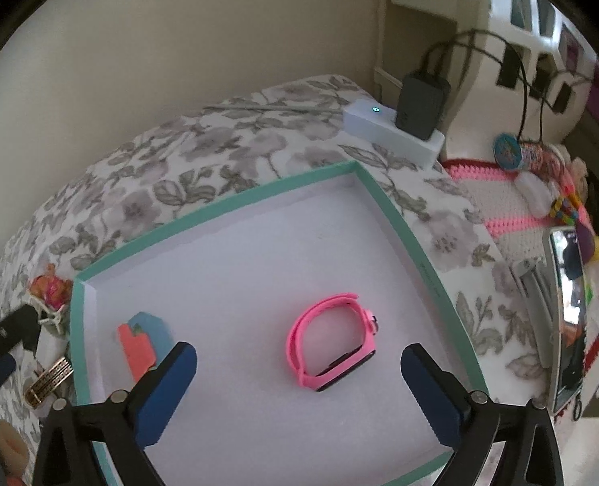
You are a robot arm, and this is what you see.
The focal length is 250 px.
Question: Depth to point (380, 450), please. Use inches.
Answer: approximately 4.4 inches

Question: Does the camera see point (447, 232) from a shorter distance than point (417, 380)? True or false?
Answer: false

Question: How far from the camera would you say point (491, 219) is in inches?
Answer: approximately 8.4 inches

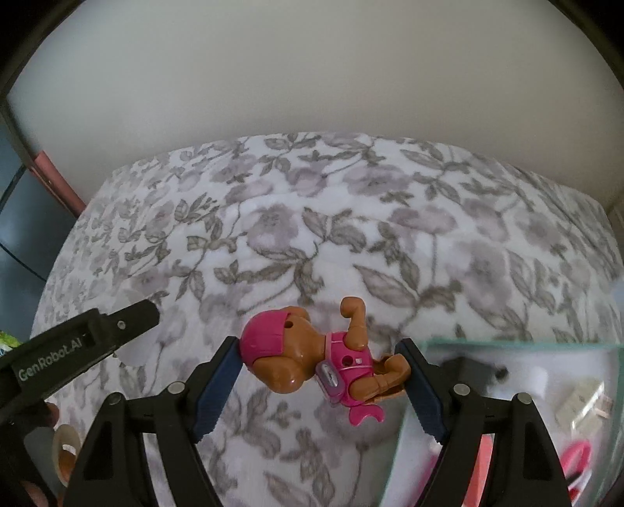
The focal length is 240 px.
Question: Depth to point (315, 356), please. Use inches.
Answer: approximately 3.9 inches

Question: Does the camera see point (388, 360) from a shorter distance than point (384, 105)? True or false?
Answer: true

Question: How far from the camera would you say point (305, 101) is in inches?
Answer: approximately 11.9 inches

